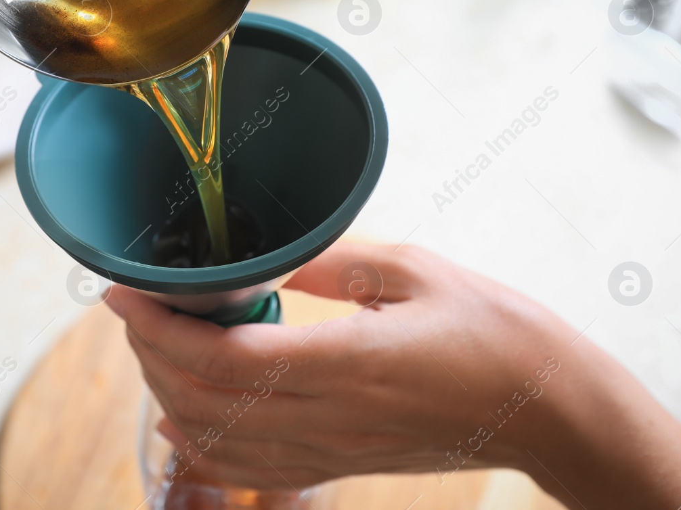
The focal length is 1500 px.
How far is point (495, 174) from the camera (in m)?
0.580
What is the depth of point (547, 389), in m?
0.446
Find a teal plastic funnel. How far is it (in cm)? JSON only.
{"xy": [264, 169], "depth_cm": 46.6}
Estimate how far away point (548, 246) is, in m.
0.557
